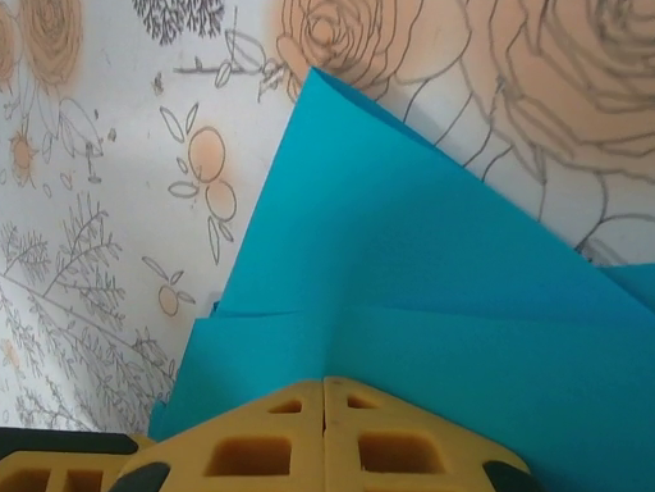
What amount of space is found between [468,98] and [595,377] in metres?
0.039

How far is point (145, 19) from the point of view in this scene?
0.109 m

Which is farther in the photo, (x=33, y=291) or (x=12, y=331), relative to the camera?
(x=12, y=331)

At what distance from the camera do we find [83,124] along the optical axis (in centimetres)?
13.8

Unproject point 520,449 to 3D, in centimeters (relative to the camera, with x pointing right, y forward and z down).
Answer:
(2.6, 7.0, 2.8)

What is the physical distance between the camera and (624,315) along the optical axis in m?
0.060

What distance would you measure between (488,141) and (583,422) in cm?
3.8

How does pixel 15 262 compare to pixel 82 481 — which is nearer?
pixel 82 481

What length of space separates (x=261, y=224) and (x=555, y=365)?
0.054 metres

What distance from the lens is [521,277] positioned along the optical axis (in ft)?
0.218

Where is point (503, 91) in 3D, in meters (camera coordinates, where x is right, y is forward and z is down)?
(0.023, 0.064, -0.020)

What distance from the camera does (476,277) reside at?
7.0 cm

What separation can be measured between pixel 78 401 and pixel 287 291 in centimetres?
12.9

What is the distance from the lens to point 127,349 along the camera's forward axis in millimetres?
149

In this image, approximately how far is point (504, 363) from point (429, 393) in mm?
14

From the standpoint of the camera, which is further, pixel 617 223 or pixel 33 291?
pixel 33 291

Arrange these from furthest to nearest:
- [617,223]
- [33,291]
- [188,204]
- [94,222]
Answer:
[33,291] > [94,222] > [188,204] > [617,223]

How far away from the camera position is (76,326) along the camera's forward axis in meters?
0.170

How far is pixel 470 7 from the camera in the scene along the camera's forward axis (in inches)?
2.52

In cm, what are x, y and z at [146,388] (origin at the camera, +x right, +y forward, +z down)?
(-5.2, 14.6, 4.1)

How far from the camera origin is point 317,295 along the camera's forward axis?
0.090 m

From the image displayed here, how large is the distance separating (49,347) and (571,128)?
0.195 m

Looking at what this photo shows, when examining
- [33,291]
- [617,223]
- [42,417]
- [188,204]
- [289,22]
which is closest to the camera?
[617,223]
